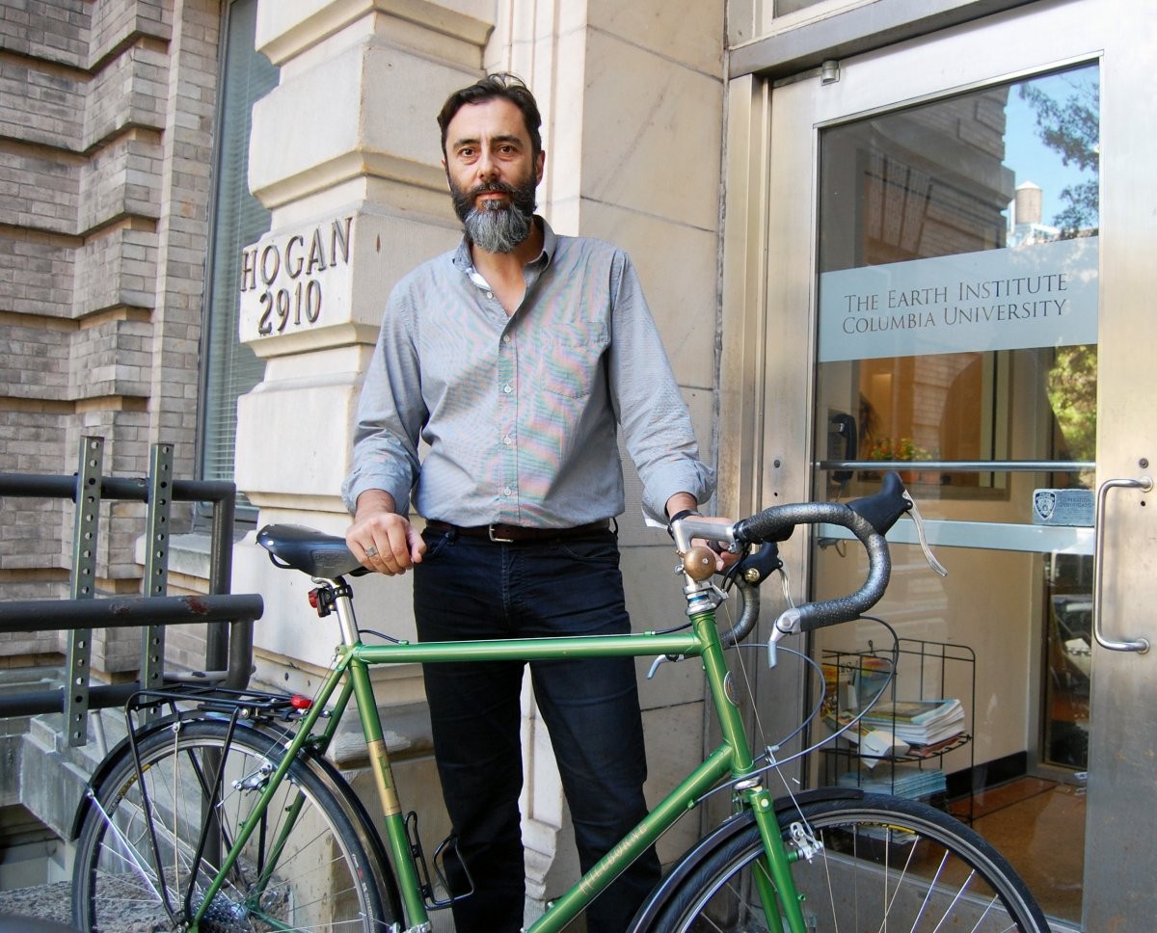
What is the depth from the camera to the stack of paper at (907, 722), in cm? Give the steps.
Opposite edges: (863, 724), (965, 721)
Physical span parallel to the image plane ≈ 30.0 cm
Apparent span = √((965 − 863)² + (724 − 721)²) = 102 px
Focal length ≈ 1070 px
Distance = focal length × physical span ÷ apparent span = 1070 × 30.0 ÷ 102 = 314.7 cm
